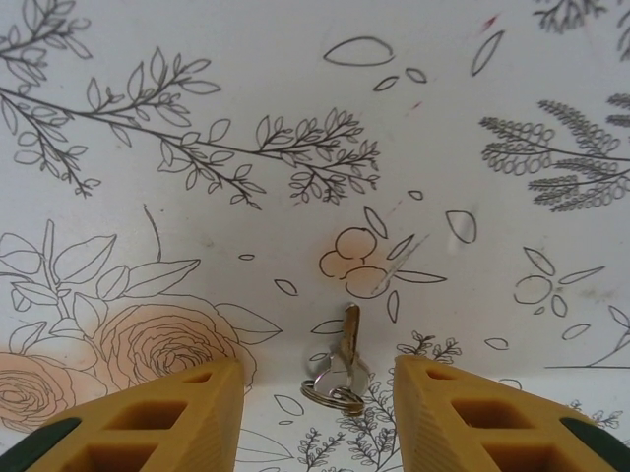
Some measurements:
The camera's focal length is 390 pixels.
<question>Looking at this photo, is the floral-printed tabletop at (295,118) or the spot at (259,423) farther from where the picture was taken?</question>
<answer>the spot at (259,423)</answer>
<question>What's the distance from my viewpoint to the spot at (6,202)? Roughly is fine.</question>
<answer>75 mm</answer>
<question>Give the depth of the spot at (299,276) relative to the camera. Roughly is fine.</question>
<answer>83 mm</answer>
<question>For this image, determine the depth of the spot at (504,227). Roughly is fine.</question>
<answer>79 mm</answer>
<question>What's the depth to the spot at (560,385)? Roughly is fine.</question>
<answer>99 mm</answer>
